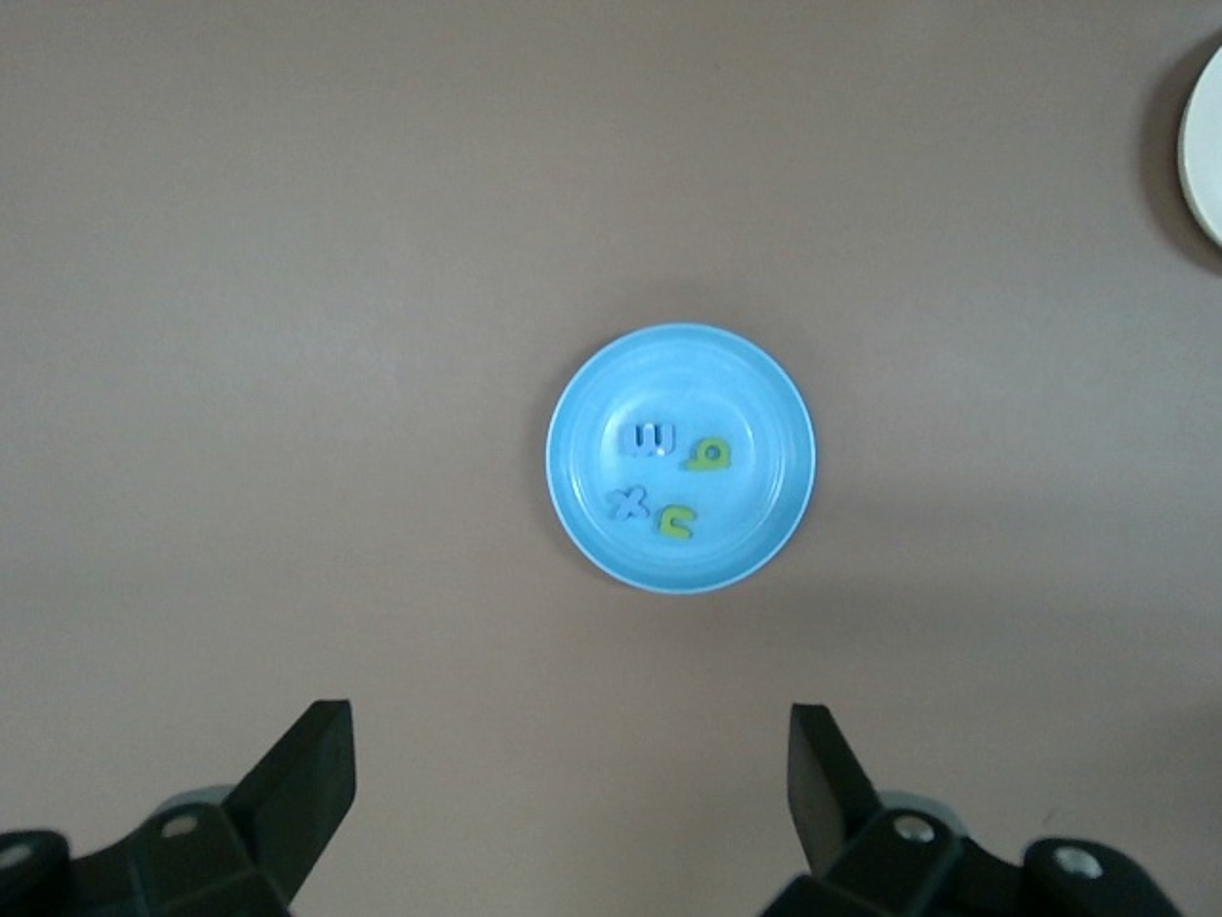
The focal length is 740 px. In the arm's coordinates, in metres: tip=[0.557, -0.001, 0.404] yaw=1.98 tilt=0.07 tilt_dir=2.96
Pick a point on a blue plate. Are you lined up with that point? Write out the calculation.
Blue plate: at (680, 438)
Where the gripper would land: (585, 533)
Gap right in the picture: about 0.074 m
Gap up in the picture: about 0.070 m
Picture right, in the arm's axes = (cos(yaw), sin(yaw)) = (cos(1.98), sin(1.98)) = (-0.398, 0.917)
Picture up, in the arm's axes = (-sin(yaw), cos(yaw)) = (-0.917, -0.398)
Move = gap right * picture right + gap up * picture up = 0.074 * (-0.398, 0.917) + 0.070 * (-0.917, -0.398) = (-0.094, 0.040) m
Target = tip + move = (0.557, -0.001) + (-0.094, 0.040) = (0.463, 0.039) m
Distance to move = sqrt((-0.094)^2 + 0.040^2) = 0.102 m
Lined up (within 0.02 m)? 0.102 >= 0.02, so no
